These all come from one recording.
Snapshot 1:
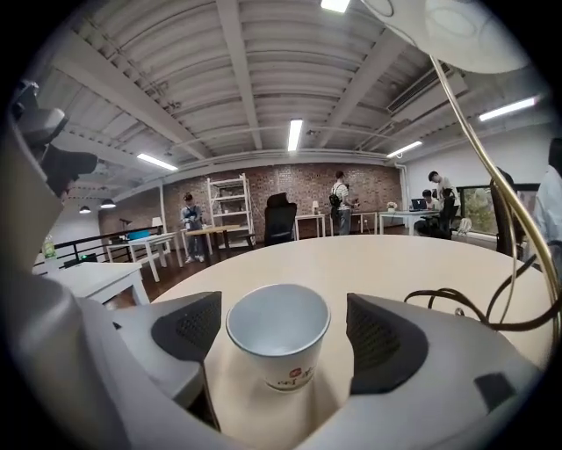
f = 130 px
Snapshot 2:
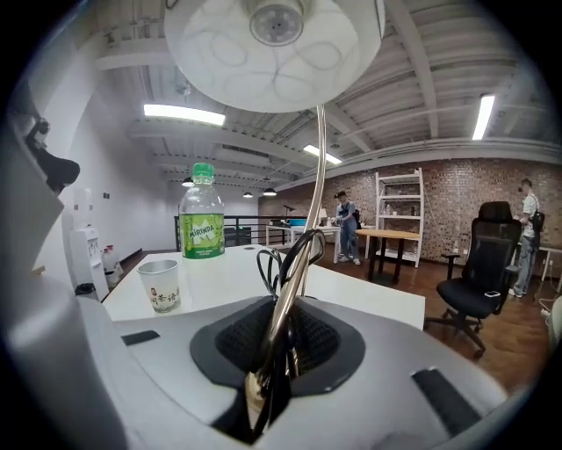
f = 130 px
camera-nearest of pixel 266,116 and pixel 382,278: Pixel 382,278
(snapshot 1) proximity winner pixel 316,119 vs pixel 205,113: Pixel 205,113
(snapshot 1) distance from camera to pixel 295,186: 410 centimetres
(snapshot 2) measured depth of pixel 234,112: 210 centimetres
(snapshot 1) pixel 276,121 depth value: 259 centimetres
